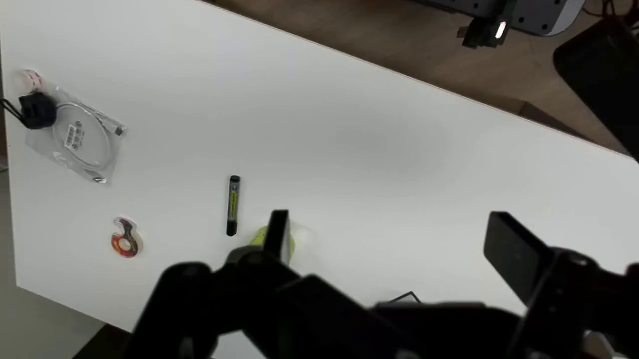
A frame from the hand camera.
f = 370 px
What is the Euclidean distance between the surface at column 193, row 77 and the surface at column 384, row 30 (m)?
About 0.910 m apart.
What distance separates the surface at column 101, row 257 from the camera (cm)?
About 83.6 cm.
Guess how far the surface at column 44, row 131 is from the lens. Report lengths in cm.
About 72.9 cm from the camera.
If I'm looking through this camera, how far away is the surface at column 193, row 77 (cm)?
The surface at column 193, row 77 sits about 62.9 cm away.
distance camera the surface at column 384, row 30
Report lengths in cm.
Looks like 132.9 cm.
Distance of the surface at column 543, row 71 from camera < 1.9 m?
Yes.
